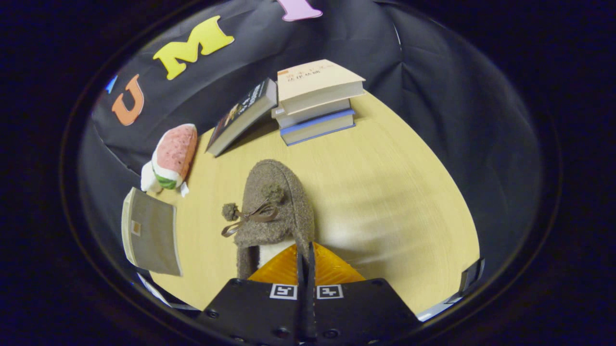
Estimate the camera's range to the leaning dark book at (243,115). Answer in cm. 30.8 centimetres
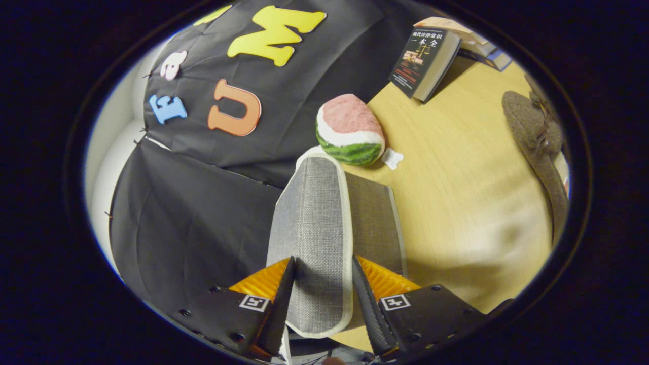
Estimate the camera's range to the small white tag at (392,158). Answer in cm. 34.9 centimetres
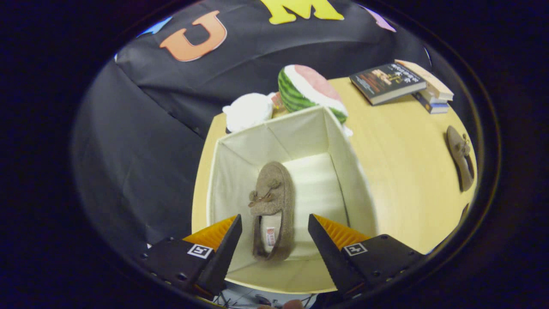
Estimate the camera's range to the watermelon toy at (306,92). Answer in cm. 27.6 centimetres
